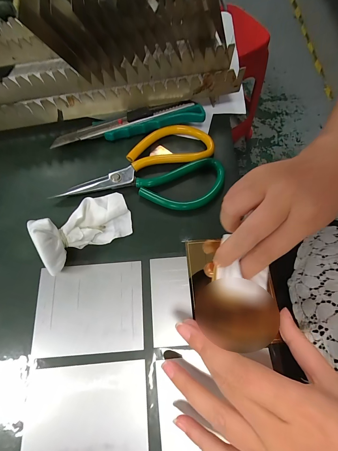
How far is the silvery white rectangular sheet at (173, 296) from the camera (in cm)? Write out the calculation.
Edges: (169, 257), (173, 346)
Actual span ≈ 8.5 cm
Apparent span = √((173 − 169)² + (346 − 257)²) = 89 px
Focal length ≈ 230 px
Distance = focal length × actual span ÷ apparent span = 230 × 8.5 ÷ 89 = 22.0 cm
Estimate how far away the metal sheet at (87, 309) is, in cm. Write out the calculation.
Edges: (36, 309), (142, 309)
Actual span ≈ 10.2 cm
Apparent span = 142 − 36 = 106 px
Distance = focal length × actual span ÷ apparent span = 230 × 10.2 ÷ 106 = 22.1 cm
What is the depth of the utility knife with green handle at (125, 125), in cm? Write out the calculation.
Edges: (52, 142), (205, 111)
Actual span ≈ 18.8 cm
Apparent span = √((205 − 52)² + (142 − 111)²) = 156 px
Distance = focal length × actual span ÷ apparent span = 230 × 18.8 ÷ 156 = 27.7 cm
